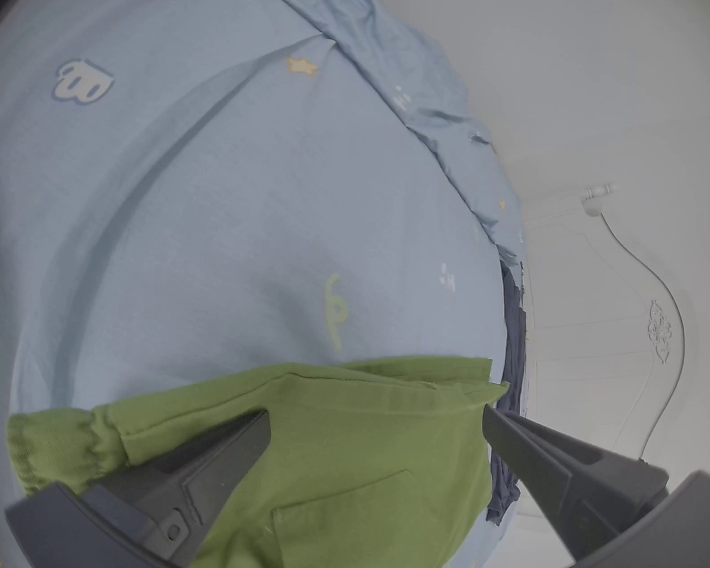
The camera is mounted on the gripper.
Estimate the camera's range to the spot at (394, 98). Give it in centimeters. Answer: 28.8 centimeters.
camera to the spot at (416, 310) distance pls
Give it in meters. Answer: 0.236 meters.
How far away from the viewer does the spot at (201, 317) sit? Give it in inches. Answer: 4.1 inches.
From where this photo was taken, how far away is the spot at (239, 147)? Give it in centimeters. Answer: 13.2 centimeters.
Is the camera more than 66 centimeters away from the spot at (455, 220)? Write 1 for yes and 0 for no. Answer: 0
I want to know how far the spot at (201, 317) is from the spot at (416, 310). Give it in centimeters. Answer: 19.4 centimeters.
